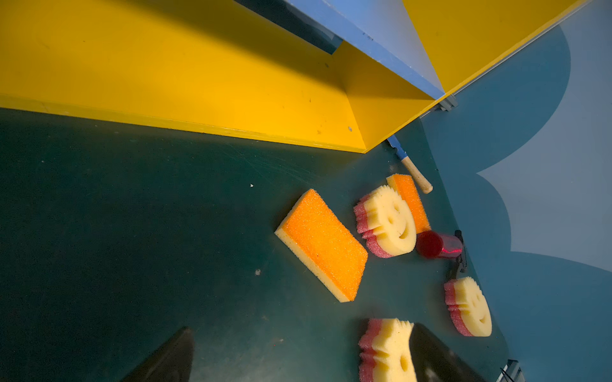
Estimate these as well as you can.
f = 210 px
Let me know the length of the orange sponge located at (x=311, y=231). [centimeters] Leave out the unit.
11.7
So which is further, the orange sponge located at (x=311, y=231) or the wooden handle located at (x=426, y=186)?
wooden handle
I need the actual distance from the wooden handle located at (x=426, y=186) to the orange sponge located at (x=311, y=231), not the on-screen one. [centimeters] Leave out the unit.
35.4
